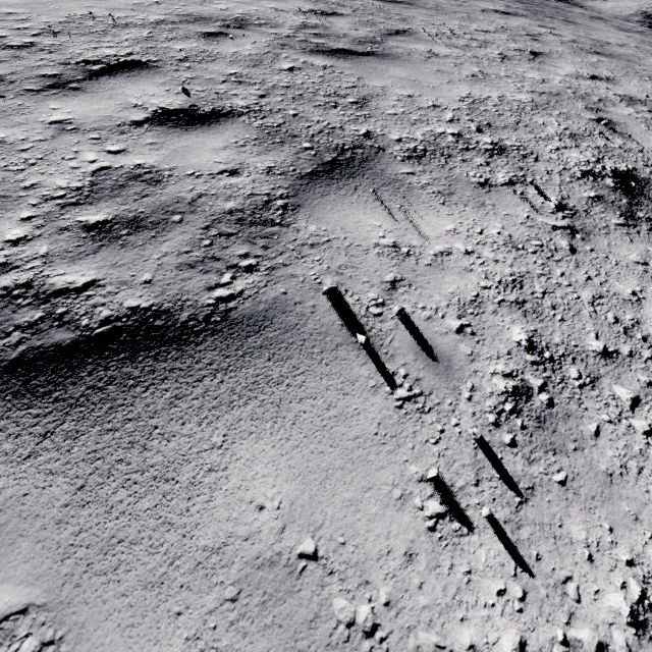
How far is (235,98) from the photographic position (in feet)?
8.49

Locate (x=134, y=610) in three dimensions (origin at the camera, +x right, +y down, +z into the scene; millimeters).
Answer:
(-456, 679, 778)

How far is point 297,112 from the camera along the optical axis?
256cm

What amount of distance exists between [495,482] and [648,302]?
139 cm

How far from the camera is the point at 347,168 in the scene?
2150 mm

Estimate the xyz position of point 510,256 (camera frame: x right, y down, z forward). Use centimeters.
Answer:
(100, -38, 176)

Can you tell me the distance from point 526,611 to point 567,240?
6.09 feet

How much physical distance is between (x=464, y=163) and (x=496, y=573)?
2437 millimetres

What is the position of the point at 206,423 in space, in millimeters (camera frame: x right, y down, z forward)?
(-388, 315, 1057)

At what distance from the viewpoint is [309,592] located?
828 millimetres

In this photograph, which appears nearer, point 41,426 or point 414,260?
point 41,426

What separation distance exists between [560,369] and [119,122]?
2905 millimetres

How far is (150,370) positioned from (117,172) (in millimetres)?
1351

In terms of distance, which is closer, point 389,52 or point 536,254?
point 536,254

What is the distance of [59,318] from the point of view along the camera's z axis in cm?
124

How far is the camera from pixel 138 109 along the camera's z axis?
7.54 feet

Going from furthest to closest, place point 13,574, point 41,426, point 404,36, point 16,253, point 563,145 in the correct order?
point 404,36
point 563,145
point 16,253
point 41,426
point 13,574

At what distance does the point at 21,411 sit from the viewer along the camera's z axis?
1.02 metres

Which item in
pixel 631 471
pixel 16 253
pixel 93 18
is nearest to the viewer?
pixel 631 471

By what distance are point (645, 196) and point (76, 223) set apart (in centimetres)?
362

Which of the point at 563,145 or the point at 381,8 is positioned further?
the point at 381,8

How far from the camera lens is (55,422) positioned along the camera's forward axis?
1.01m

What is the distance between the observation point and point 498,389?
125 centimetres
